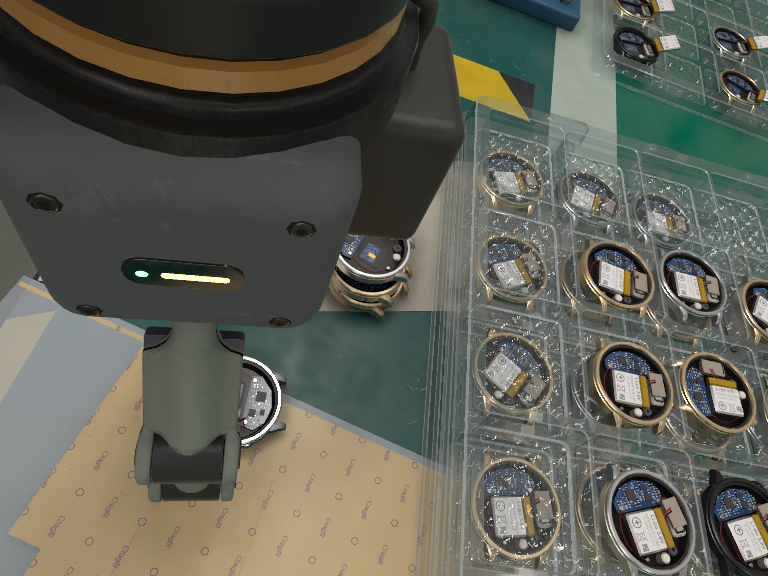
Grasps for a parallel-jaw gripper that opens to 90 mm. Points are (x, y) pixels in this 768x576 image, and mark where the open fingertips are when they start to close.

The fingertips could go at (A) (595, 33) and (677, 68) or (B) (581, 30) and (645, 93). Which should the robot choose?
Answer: A

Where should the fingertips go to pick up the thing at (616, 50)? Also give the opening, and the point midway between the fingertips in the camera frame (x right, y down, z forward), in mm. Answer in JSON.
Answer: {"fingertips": [[601, 29], [672, 77]], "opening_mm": 76, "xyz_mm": [226, -210, 505]}

